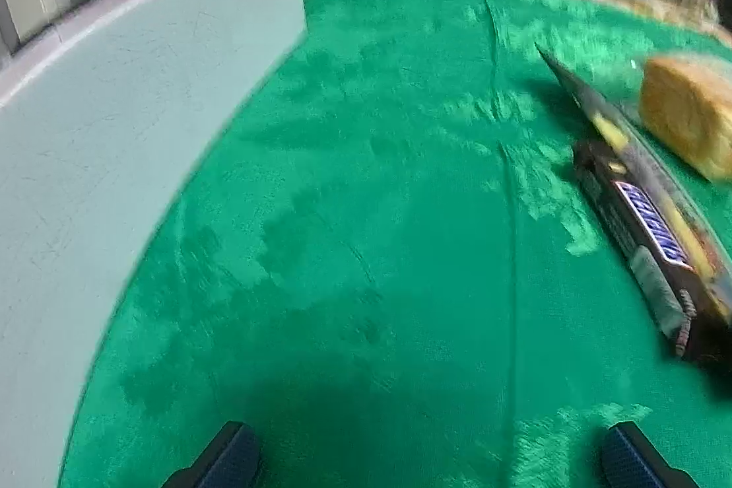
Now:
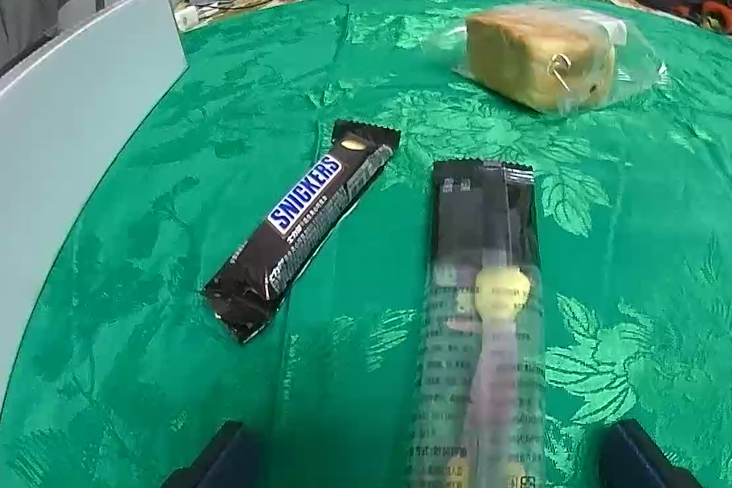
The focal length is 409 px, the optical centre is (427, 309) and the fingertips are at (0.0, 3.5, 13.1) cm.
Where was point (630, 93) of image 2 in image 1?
out of view
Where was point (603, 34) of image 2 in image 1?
out of view
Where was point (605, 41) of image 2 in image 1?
out of view
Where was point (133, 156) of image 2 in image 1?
[250, 129]
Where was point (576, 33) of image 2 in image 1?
out of view
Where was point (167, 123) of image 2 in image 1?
[295, 97]
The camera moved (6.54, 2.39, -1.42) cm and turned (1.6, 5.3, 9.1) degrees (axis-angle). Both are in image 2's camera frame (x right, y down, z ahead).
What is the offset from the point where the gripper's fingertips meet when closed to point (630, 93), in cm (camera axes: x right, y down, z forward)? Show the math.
In image 1: out of view, so can't triangulate
Depth ≈ 20.7 cm
Right of the camera ≈ 12.7 cm
Down from the camera ≈ -13.5 cm
From the fingertips = (right, down, depth) − fingertips = (12.7, -13.5, 20.7) − (0.0, 3.5, 13.1) = (12.7, -17.0, 7.6) cm
Between the fingers? no
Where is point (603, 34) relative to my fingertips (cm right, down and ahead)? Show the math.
In image 1: out of view, so can't triangulate
Depth ≈ 17.5 cm
Right of the camera ≈ 9.9 cm
Down from the camera ≈ -15.4 cm
From the fingertips = (right, down, depth) − fingertips = (9.9, -15.4, 17.5) − (0.0, 3.5, 13.1) = (9.9, -18.9, 4.4) cm
Between the fingers? no
